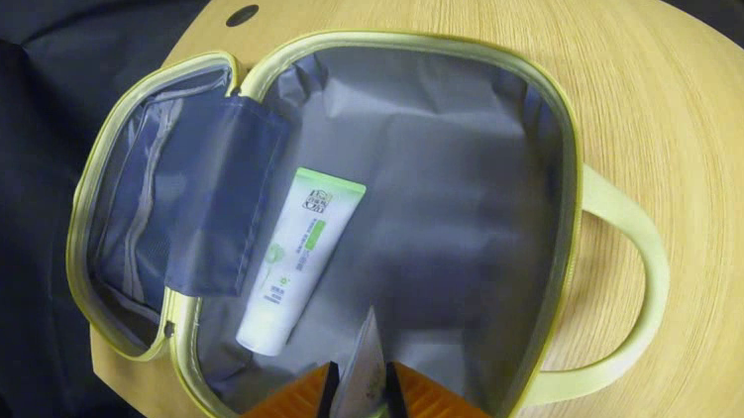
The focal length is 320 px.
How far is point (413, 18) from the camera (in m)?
0.253
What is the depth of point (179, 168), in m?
0.256
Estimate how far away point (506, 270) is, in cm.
17.1
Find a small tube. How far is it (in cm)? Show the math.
Pixel: (325, 197)
Opposite edges: (266, 251), (320, 273)
Span in pixels = sqrt((320 - 266)**2 + (273 - 251)**2) = 58 px
Physical span ~ 4.1 cm
Depth = focal length * physical span / span in pixels = 320 * 4.1 / 58 = 22.6 cm
